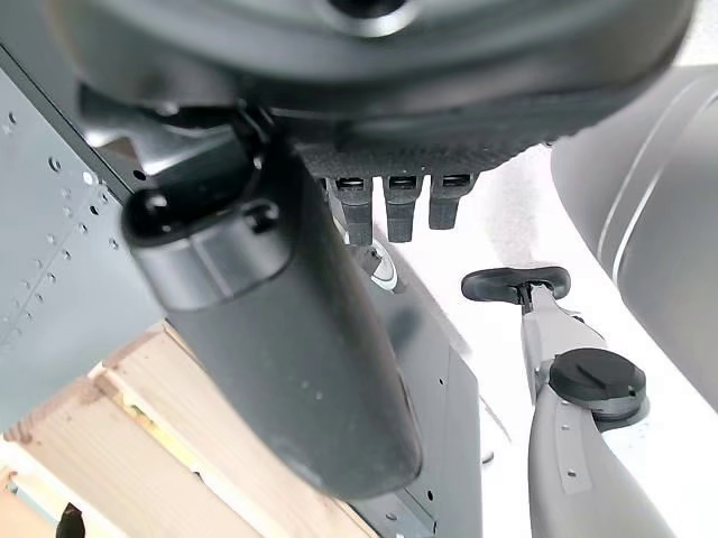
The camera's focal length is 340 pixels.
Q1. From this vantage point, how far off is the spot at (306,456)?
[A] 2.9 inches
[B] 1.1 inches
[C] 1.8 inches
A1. A

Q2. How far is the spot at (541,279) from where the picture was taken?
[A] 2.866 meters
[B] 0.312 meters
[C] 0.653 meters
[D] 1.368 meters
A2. C

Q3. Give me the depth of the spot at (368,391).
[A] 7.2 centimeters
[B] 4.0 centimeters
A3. A

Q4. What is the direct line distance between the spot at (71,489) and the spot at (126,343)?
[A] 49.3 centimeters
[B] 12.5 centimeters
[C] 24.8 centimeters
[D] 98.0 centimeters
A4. B

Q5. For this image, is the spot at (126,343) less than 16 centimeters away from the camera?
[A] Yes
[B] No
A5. B

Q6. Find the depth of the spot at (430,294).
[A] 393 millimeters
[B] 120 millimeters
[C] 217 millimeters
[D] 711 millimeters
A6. D

